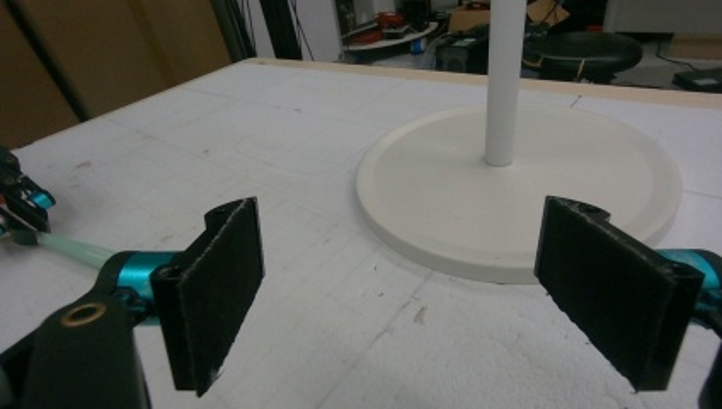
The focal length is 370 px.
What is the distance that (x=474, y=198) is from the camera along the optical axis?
23.3 centimetres

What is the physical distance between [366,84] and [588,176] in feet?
1.035

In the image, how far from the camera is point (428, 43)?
2.553m

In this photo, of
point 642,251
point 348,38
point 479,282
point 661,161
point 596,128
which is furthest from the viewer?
point 348,38

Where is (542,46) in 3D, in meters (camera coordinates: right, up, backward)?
(0.545, 0.470, -1.101)

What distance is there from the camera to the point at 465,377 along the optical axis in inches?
6.08

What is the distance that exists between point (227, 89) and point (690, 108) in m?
0.558

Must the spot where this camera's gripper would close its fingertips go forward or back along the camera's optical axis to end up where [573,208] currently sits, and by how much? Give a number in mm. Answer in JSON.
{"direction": "back", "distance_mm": 23}

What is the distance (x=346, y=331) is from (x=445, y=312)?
0.050 metres

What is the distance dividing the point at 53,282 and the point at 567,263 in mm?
313

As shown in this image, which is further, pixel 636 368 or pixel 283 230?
pixel 283 230

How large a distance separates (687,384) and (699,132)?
21.7 centimetres

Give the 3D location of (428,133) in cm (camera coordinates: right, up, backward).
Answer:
(5.8, 6.0, -31.5)

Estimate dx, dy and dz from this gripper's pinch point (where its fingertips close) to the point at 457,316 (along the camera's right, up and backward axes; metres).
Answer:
(0.038, -0.048, -0.067)

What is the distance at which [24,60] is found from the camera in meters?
1.115

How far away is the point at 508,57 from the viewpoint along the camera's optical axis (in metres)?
0.215

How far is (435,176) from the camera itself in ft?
0.855

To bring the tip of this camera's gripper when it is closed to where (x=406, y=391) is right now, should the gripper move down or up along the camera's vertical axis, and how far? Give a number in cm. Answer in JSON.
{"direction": "down", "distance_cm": 7.2}

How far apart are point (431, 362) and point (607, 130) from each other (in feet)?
0.738

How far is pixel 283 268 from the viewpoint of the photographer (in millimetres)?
227

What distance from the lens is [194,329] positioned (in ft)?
0.227

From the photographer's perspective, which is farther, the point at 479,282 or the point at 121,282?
the point at 479,282

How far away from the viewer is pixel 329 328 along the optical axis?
18.6cm

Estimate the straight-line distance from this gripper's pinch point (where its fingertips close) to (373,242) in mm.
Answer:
121

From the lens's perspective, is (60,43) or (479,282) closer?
(479,282)

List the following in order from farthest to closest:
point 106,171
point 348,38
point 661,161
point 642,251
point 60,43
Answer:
point 348,38
point 60,43
point 106,171
point 661,161
point 642,251

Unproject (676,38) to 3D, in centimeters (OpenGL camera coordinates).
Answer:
(162.2, 84.9, -188.7)
